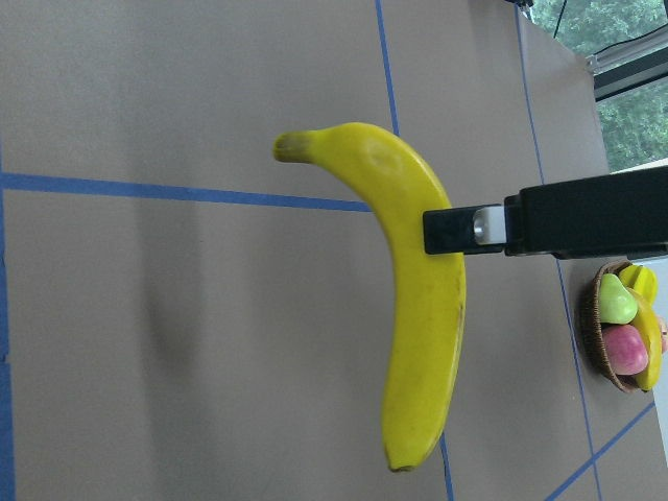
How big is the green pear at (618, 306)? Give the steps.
Actual span ≈ 8.0 cm
Edges: (618, 278), (618, 324)
Span in pixels = 324 − 278 = 46 px
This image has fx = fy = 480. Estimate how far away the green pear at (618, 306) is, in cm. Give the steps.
Depth = focal length × actual span / span in pixels = 480 × 8.0 / 46 = 83.5 cm
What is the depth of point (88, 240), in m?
0.311
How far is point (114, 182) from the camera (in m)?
0.329
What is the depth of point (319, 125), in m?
0.478
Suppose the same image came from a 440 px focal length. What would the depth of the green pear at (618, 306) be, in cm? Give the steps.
Depth = focal length × actual span / span in pixels = 440 × 8.0 / 46 = 76.5 cm
